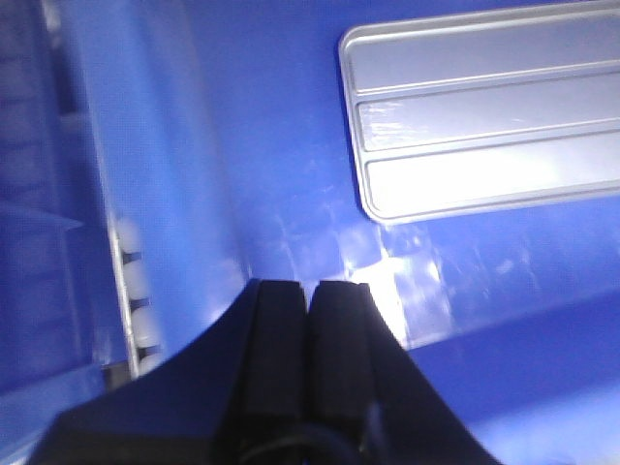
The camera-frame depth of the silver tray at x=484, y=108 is 35.1 cm.
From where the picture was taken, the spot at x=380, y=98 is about 34.8 cm away.
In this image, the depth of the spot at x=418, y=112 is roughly 35.0 cm.
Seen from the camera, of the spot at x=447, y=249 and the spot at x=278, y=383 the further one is the spot at x=447, y=249.
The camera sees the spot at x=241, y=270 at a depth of 28.7 cm.
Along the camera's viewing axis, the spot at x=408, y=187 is 34.5 cm out.
